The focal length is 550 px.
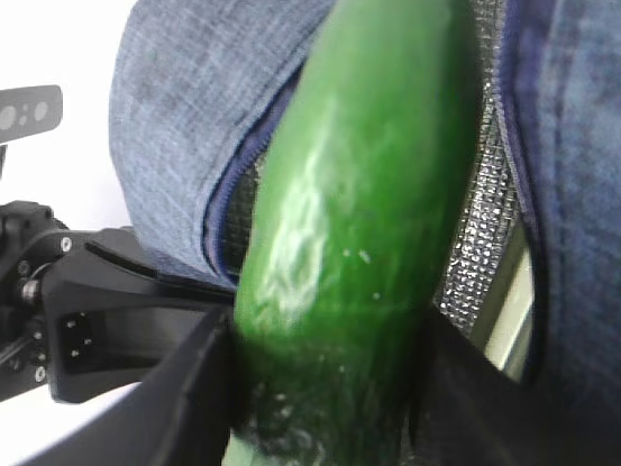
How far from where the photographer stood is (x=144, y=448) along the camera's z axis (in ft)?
0.228

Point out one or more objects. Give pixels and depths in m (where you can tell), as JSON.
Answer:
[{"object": "lunch box", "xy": [513, 308]}, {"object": "cucumber", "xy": [356, 202], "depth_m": 0.087}]

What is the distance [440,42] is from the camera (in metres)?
0.084

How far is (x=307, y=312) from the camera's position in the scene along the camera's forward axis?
0.306ft

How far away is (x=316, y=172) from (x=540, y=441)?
49 mm

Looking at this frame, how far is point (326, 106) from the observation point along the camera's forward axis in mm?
85

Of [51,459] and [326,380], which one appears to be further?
[326,380]

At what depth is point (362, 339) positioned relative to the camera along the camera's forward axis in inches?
3.71

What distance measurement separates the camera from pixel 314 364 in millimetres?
96

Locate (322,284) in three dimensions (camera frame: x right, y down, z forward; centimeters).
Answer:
(0.2, 0.9, 9.1)

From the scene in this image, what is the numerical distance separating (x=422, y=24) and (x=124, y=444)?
72mm

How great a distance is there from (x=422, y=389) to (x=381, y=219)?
3.5 centimetres

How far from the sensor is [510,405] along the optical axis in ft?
0.260

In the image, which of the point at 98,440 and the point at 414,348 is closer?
the point at 98,440

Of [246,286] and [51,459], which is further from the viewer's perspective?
[246,286]

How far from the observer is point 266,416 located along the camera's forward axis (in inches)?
4.01

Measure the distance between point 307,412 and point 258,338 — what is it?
16mm

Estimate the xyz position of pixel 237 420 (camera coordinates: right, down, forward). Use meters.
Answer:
(-0.014, 0.037, 0.111)
